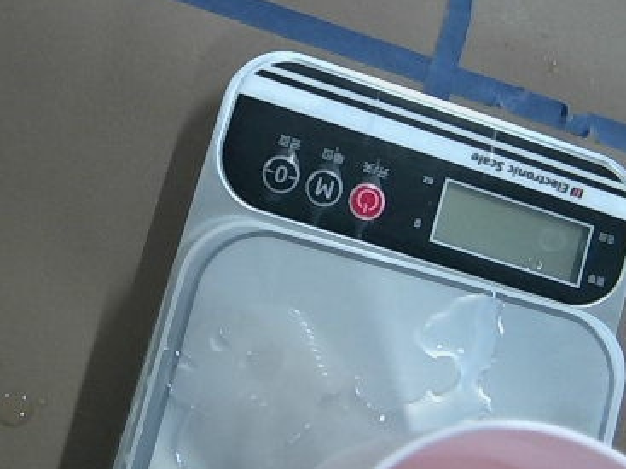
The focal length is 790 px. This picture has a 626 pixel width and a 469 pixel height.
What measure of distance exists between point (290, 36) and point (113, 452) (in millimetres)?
149

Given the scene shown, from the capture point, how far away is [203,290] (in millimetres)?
244

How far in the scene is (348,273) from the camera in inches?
10.06

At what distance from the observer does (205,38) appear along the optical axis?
0.847 feet

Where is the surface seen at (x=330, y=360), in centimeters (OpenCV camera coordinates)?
(0.5, 4.0, 25.5)

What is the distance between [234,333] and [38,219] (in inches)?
2.85

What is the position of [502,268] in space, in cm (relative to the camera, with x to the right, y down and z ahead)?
(6.1, 1.1, 26.8)

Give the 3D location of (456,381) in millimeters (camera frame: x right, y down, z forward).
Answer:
(46, 47, 265)

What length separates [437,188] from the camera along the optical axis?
26.2 centimetres

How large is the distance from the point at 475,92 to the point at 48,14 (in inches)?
5.85

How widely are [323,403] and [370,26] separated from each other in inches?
5.00

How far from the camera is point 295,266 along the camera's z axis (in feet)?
0.825

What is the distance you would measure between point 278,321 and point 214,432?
0.039 metres

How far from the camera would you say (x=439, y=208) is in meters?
0.262

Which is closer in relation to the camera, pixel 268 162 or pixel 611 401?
pixel 268 162

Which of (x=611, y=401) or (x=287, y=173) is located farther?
(x=611, y=401)

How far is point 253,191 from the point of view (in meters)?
0.248

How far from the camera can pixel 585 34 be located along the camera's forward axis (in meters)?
0.294

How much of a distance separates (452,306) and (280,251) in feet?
0.195

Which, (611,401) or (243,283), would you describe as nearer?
(243,283)

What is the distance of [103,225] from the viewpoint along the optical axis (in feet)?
0.826
